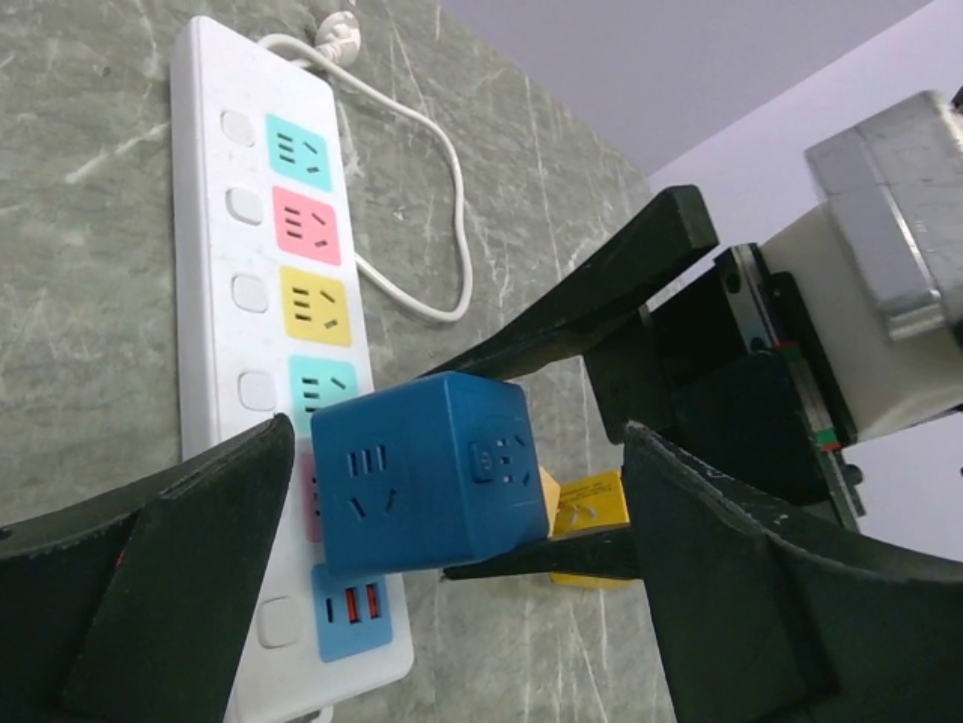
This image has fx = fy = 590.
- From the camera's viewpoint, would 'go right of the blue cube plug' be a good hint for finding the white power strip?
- No
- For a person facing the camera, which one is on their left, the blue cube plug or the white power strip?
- The blue cube plug
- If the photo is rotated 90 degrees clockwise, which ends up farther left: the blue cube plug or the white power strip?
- The blue cube plug
